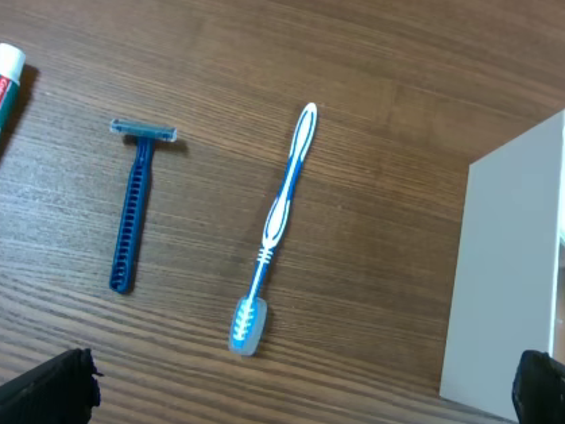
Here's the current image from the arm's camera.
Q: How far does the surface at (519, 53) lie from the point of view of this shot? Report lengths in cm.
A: 39.0 cm
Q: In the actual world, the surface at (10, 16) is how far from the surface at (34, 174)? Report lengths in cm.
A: 11.9 cm
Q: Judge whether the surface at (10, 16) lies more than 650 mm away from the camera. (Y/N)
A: N
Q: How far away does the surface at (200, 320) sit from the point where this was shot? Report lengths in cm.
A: 29.1 cm
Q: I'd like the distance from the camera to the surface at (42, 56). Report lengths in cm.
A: 31.6 cm
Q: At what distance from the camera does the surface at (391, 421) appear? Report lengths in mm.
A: 294 mm
